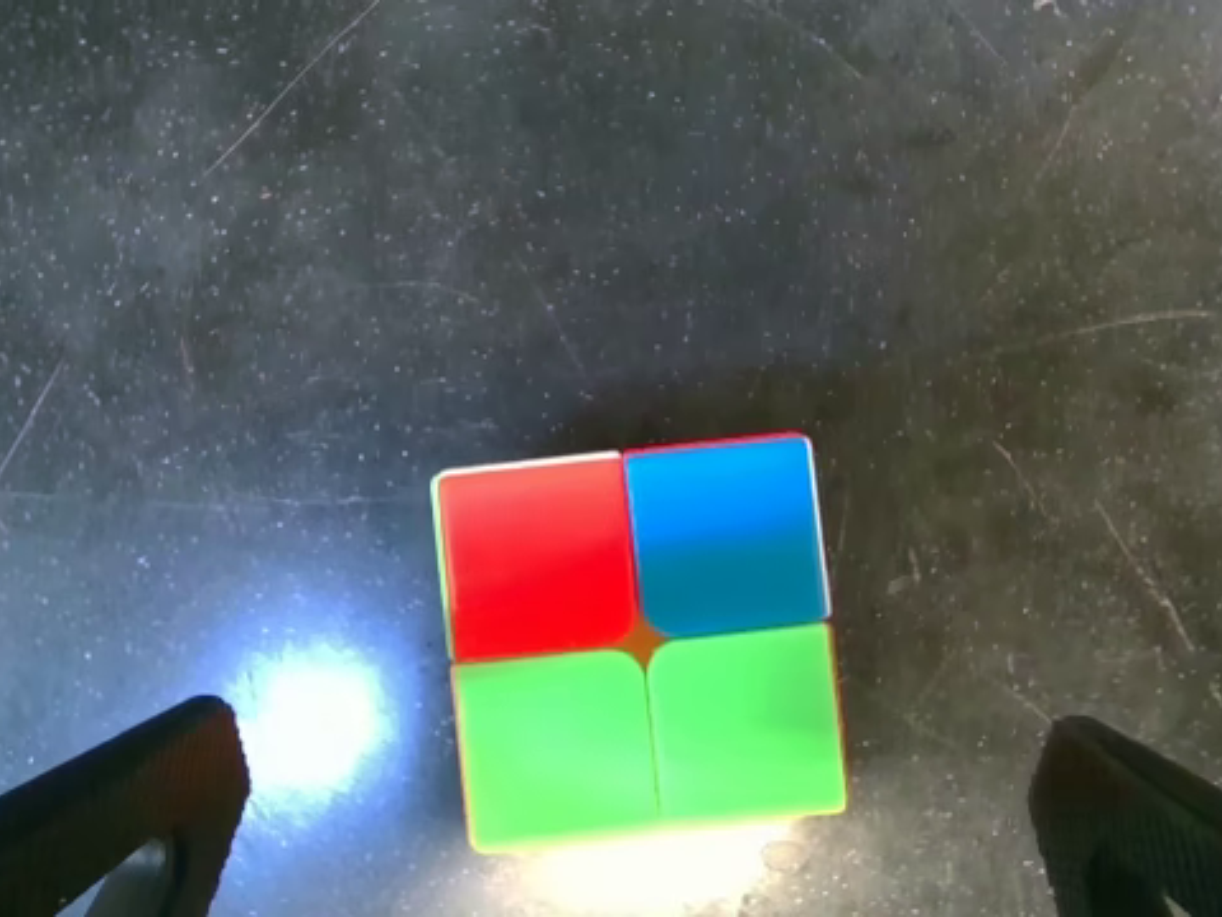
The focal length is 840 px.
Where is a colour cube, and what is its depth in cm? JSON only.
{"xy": [635, 589], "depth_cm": 10.9}
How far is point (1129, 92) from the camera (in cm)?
16.5
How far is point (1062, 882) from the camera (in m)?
0.090
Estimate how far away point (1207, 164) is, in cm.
16.5
